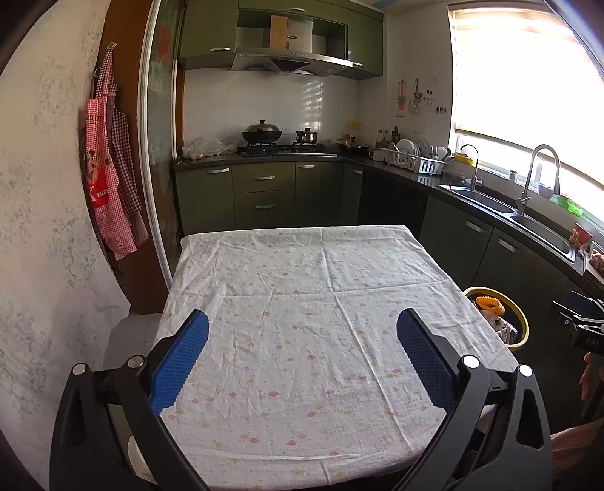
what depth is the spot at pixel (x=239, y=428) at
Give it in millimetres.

About 198 mm

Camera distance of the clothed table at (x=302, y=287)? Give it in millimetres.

About 430 mm

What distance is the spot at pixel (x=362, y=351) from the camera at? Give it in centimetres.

About 30.4 cm

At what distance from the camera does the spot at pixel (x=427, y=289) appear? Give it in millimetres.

About 431 mm

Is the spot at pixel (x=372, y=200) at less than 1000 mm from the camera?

No

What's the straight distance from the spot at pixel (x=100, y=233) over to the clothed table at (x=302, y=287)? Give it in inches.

About 39.0 in

